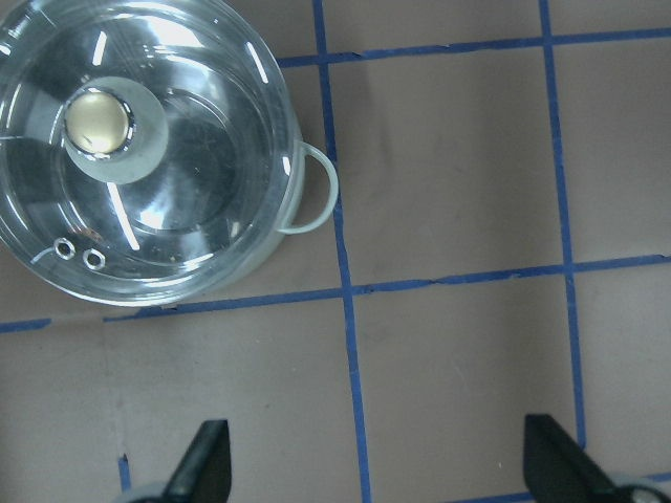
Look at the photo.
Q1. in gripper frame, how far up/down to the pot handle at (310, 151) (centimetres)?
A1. The gripper's vertical error to the pot handle at (310, 151), expressed in its own frame, is 11.0 cm up.

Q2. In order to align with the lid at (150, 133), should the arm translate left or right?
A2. To center on the lid at (150, 133), the arm must translate left.

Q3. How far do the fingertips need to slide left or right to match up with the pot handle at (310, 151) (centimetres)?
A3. With respect to the gripper tips, the lateral displacement of the pot handle at (310, 151) is 3.3 cm left.

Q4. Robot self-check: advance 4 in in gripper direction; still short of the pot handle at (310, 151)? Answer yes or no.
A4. yes

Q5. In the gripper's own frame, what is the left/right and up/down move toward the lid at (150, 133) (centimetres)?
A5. The alignment correction needed for the lid at (150, 133) in the gripper's own frame is 13.2 cm left and 11.6 cm up.

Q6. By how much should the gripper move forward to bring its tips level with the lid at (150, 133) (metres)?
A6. For the fingertips to be even with the lid at (150, 133), the arm must advance 0.165 m.

